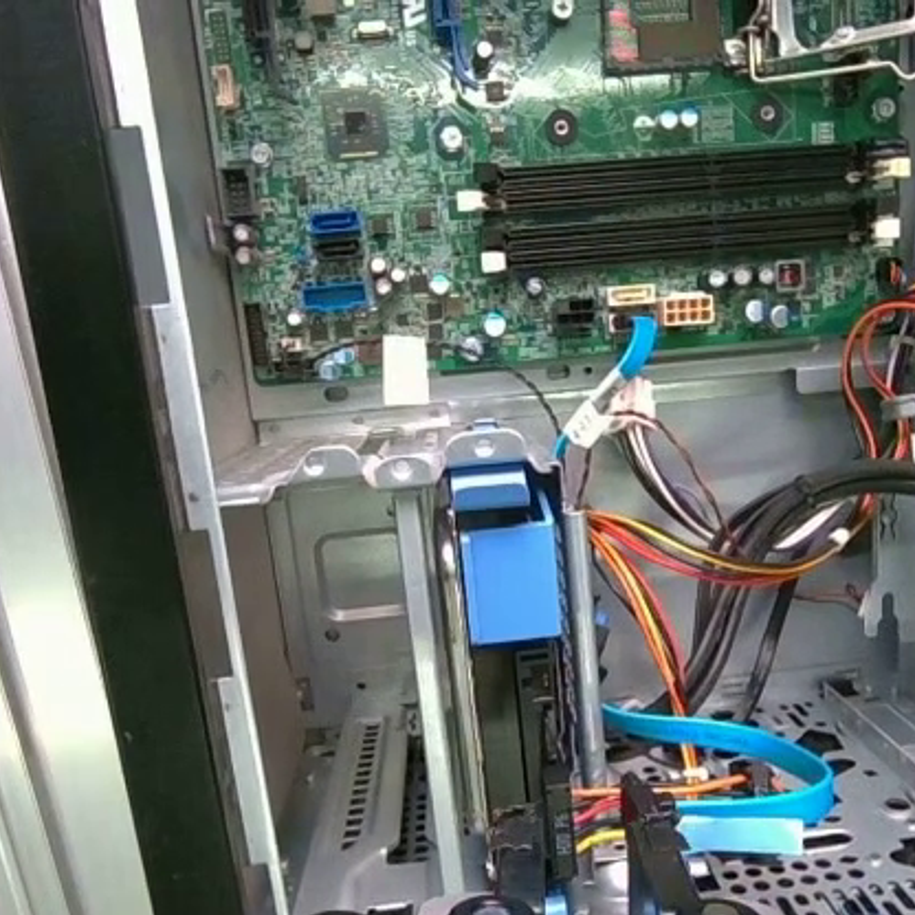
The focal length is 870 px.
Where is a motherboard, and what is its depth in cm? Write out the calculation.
Pixel: (489, 181)
Endpoints: (224, 193), (904, 148)
Size in the image = sqrt((904 - 224)^2 + (193 - 148)^2) = 681 px
True size: about 24.2 cm
Distance from the camera = focal length * true size / size in the image = 870 * 24.2 / 681 = 30.9 cm
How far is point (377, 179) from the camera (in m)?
0.308
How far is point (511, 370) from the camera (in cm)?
32.8
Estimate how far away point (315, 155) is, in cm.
30.5
